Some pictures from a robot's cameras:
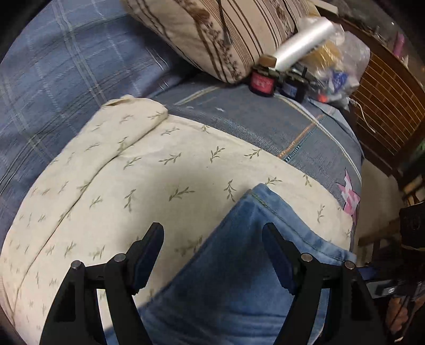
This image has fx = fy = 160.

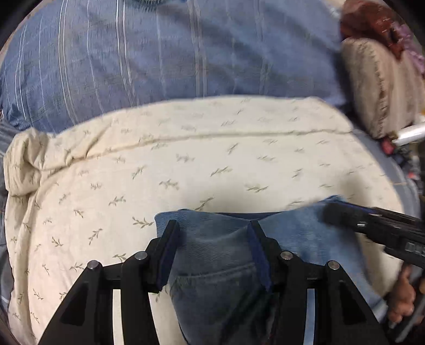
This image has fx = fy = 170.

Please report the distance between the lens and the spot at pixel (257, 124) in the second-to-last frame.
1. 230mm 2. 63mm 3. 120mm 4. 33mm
1.
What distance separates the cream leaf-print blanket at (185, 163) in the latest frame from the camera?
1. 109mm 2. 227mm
2.
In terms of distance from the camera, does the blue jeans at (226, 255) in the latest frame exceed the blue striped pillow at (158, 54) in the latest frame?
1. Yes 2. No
2.
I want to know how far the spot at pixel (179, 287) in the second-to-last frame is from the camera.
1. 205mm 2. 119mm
2.
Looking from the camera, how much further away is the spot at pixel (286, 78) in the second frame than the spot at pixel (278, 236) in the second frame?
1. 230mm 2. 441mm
1.
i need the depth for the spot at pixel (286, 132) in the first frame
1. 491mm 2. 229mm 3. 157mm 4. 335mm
2.
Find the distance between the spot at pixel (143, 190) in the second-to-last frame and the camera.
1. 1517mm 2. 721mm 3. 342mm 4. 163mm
4.
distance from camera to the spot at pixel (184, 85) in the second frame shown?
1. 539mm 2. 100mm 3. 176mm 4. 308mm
4.
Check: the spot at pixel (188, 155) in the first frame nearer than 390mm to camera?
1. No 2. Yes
2.
